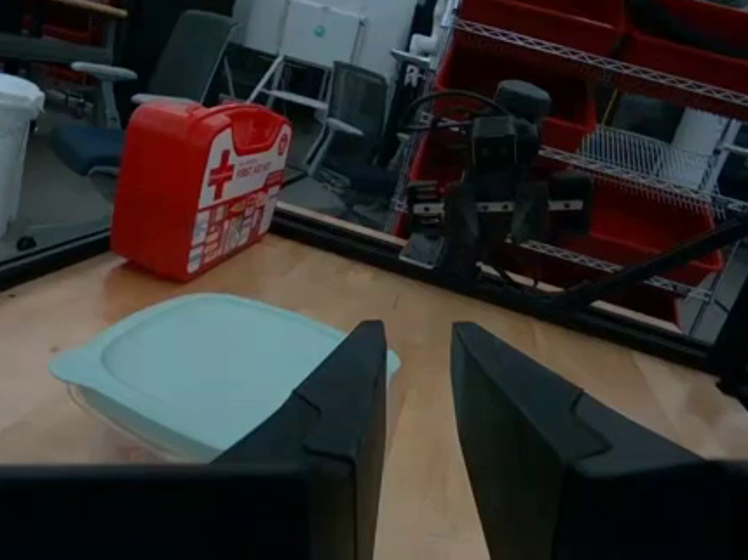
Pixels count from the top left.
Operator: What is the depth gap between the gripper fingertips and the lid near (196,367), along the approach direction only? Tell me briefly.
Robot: About 17.2 cm.
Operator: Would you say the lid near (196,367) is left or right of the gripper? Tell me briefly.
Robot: Hmm, left.
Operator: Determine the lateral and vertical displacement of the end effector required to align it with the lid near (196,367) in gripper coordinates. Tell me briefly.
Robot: The gripper should go 10.7 cm left and 10.9 cm down.
